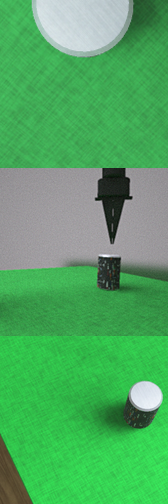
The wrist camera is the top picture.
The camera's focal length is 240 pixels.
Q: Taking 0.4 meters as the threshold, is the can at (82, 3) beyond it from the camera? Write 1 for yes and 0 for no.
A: 0
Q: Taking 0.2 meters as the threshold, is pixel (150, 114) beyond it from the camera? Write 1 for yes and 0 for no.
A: 1
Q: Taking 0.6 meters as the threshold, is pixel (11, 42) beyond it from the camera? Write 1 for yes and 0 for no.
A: 0
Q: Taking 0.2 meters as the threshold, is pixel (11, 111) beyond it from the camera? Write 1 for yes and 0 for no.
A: 1
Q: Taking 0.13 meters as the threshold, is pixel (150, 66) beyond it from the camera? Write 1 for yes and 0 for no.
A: 1
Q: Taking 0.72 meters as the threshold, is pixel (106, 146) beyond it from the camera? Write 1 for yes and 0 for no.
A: 0
